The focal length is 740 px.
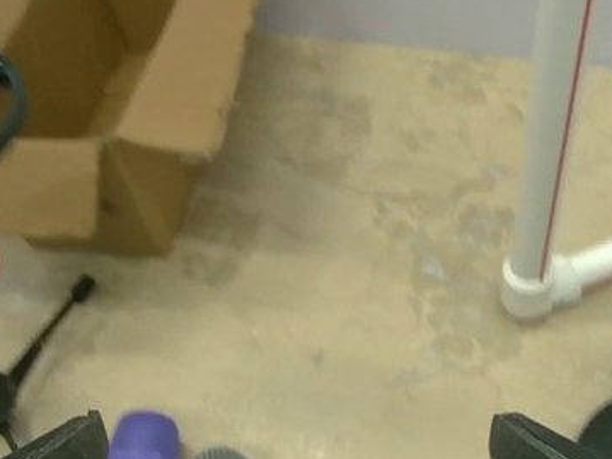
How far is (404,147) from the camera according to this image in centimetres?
62.5

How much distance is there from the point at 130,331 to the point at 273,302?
0.363 feet

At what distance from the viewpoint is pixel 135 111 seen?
50.1 cm

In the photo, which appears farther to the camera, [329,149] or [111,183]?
[329,149]

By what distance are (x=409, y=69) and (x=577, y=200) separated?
0.204m

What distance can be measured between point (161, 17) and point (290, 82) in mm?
140

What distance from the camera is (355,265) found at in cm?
56.0

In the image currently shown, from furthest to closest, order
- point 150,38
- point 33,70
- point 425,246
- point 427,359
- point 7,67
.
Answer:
point 150,38, point 33,70, point 425,246, point 427,359, point 7,67

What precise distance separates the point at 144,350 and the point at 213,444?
9.6 cm

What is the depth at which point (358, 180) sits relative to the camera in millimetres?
611

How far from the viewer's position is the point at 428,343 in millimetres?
510

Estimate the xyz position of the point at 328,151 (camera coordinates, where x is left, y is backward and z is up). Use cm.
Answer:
(-1.9, -63.7, 6.7)

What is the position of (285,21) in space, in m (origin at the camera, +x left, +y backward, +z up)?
(0.020, -0.734, 0.205)

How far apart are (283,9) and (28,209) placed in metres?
0.344

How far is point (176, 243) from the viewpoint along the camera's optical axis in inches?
23.69

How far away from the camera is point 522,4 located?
62.8 centimetres

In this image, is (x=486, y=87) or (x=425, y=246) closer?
(x=425, y=246)

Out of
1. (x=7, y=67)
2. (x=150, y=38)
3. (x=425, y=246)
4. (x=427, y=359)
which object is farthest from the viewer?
(x=150, y=38)

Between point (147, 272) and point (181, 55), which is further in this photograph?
point (147, 272)

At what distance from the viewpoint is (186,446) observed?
0.494 m

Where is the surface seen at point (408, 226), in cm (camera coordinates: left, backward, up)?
(-7.9, -57.4, 0.2)

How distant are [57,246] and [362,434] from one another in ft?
1.006

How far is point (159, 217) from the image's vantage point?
56.9cm
